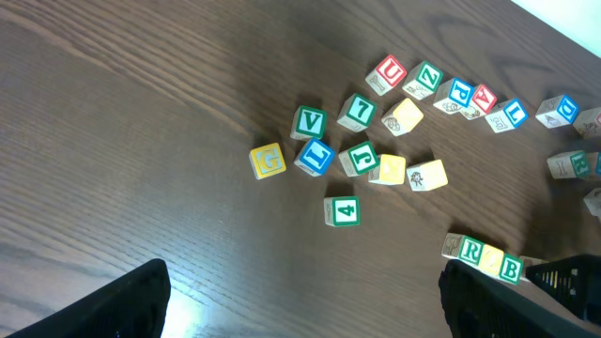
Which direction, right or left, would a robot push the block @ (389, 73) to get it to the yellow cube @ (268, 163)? left
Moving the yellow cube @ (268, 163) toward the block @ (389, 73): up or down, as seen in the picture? up
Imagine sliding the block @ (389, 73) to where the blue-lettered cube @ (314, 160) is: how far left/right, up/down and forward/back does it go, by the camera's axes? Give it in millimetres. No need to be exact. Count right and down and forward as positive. [-88, 101, -30]
